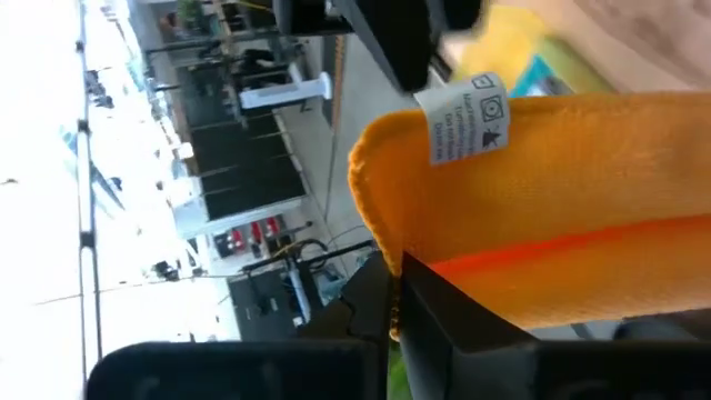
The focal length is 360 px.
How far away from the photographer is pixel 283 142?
4.663m

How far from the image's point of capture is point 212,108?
415.9 centimetres

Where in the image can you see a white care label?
[467, 118]

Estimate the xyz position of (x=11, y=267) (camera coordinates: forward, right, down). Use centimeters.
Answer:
(261.7, -254.8, 46.4)

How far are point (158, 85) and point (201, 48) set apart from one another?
638 mm

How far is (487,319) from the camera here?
64 millimetres

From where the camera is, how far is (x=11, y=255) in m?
2.653

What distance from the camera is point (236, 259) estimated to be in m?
4.324

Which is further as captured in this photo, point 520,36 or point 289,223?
point 289,223

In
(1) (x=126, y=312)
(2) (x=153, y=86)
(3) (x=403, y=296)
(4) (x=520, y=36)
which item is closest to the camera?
(3) (x=403, y=296)

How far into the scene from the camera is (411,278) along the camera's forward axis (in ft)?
0.276

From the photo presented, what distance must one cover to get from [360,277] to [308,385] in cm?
5.0

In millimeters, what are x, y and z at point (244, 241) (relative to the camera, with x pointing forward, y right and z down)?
(4412, -1394, 462)

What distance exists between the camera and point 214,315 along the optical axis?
3939mm

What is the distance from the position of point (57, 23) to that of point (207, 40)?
4.448 ft

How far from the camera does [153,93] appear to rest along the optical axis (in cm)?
396.9

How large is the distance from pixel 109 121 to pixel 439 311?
4.754 meters

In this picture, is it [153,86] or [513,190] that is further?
[153,86]
